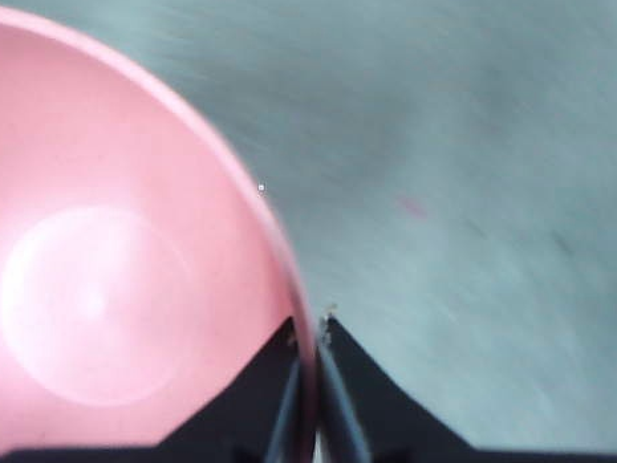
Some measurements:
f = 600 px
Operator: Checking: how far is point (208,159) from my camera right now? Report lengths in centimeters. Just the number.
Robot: 15.5
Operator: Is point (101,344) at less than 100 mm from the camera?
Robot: nope
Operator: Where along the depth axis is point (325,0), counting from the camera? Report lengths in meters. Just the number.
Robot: 0.340
